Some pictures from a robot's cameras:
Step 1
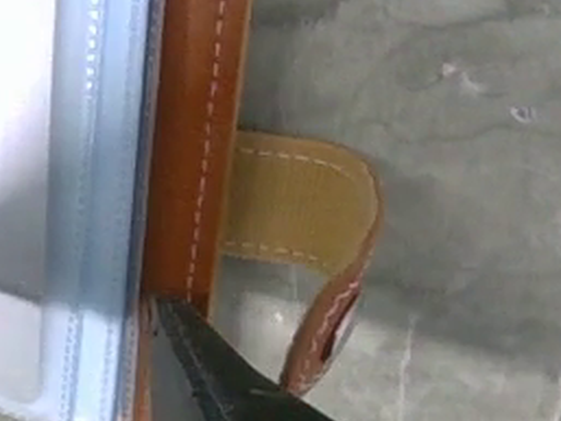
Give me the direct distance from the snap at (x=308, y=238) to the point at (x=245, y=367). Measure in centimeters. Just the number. 4.6
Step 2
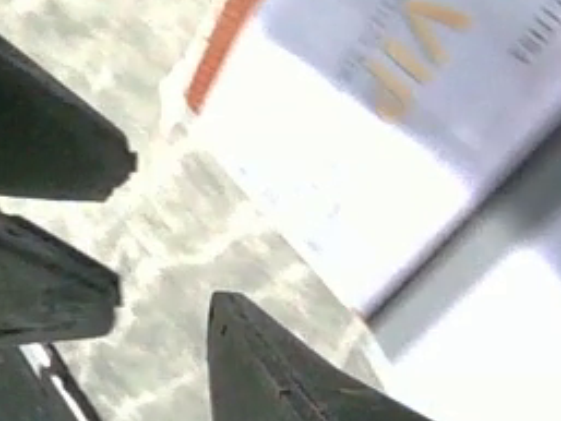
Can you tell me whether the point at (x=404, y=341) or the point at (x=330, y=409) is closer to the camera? point at (x=330, y=409)
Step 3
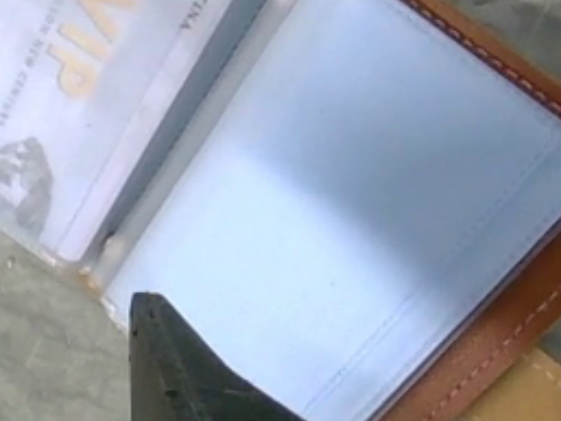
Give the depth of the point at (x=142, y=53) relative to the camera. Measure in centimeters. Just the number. 19.3
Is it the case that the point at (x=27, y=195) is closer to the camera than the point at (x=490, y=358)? No
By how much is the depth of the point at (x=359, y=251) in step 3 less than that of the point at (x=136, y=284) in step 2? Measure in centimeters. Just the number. 9.9
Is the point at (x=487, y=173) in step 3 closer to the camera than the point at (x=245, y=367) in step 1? No
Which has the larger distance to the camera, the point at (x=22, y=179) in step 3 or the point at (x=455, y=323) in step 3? point at (x=22, y=179) in step 3
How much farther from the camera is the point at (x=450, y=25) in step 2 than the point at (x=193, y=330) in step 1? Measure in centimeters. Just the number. 6.2
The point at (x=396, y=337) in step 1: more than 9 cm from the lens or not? Yes
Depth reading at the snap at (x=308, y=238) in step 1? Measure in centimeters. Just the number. 15.3
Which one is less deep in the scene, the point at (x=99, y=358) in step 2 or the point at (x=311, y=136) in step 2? point at (x=311, y=136) in step 2
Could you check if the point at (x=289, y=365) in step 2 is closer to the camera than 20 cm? Yes
